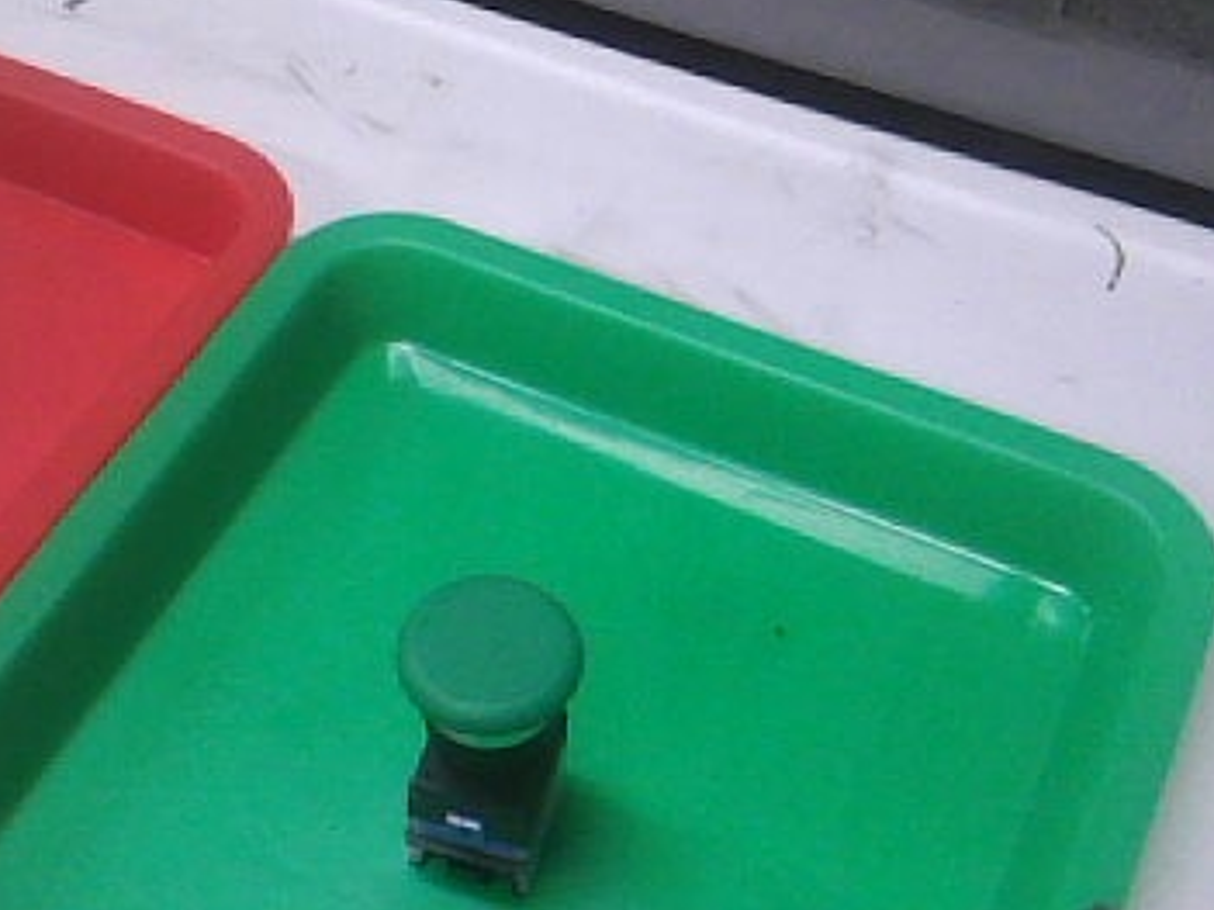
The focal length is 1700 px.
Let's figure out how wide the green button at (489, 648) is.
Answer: 3.6 cm
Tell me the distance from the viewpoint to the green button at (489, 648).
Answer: 34.1 cm
